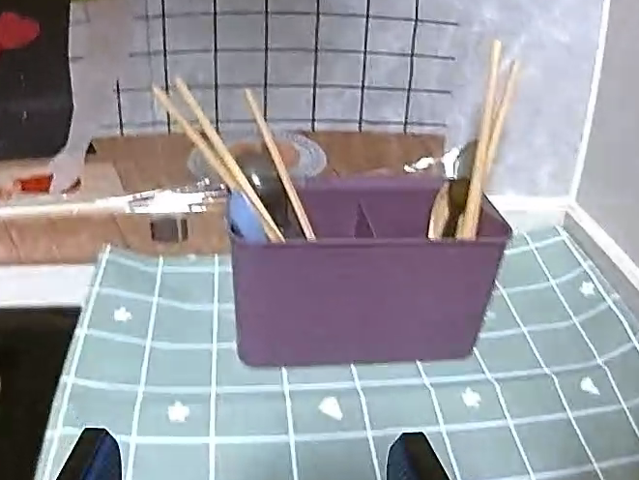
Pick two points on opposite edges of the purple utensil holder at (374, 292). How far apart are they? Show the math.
Physical size: about 18.0 cm
Opposite edges: (233, 277), (500, 263)
Apparent size = sqrt((500 - 233)^2 + (277 - 263)^2) = 267 px
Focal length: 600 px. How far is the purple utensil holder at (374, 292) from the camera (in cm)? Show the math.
Distance = focal length * physical size / apparent size = 600 * 18.0 / 267 = 40.4 cm
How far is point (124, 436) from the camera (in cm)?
36.4
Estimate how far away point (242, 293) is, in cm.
38.9
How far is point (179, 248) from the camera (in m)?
0.53
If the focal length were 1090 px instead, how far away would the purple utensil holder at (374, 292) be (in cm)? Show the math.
Distance = focal length * physical size / apparent size = 1090 * 18.0 / 267 = 73.5 cm
